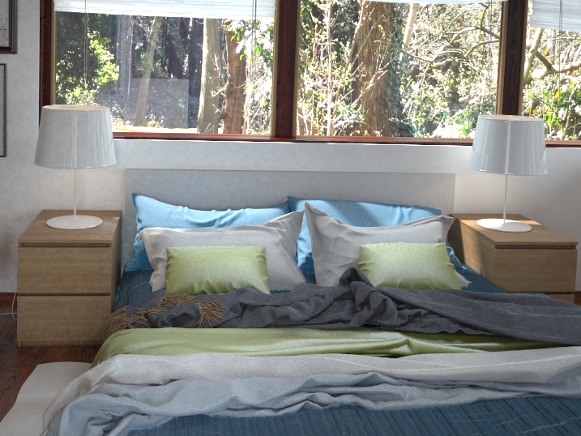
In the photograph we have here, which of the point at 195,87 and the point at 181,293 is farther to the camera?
the point at 195,87

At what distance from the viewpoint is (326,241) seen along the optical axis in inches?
140

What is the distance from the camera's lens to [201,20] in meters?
3.87

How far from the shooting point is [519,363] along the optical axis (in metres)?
2.49

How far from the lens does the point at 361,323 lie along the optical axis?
9.14 ft

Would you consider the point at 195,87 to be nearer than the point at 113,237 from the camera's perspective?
No

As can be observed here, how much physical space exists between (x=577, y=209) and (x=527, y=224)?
0.52 meters

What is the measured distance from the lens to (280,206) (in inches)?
154

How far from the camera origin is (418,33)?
4083mm

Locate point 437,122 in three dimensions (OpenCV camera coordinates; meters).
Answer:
(0.88, -0.57, 4.23)

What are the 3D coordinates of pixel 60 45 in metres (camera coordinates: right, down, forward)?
(-1.28, -0.95, 3.78)

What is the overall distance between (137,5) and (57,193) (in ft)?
3.68

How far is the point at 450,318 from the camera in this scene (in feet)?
9.21

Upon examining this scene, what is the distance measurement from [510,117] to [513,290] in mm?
961

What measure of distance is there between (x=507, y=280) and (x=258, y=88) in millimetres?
1664

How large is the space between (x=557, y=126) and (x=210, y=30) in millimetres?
2174

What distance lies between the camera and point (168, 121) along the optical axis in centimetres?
397

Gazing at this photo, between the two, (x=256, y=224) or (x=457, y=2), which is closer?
(x=256, y=224)

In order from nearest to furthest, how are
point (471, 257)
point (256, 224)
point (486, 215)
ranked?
point (256, 224)
point (471, 257)
point (486, 215)

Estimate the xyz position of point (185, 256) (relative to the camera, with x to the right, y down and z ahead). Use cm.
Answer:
(-48, 17, 326)

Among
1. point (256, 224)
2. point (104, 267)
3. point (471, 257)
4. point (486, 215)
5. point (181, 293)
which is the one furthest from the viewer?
point (486, 215)

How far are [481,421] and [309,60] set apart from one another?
232cm

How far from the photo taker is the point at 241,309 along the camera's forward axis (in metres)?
2.84
